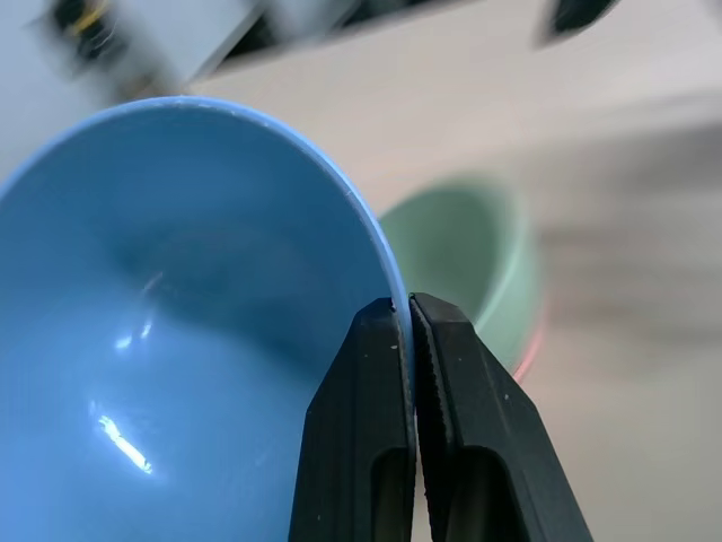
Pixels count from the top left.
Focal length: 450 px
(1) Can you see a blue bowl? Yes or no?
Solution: Yes
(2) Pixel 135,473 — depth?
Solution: Somewhere near 136 millimeters.
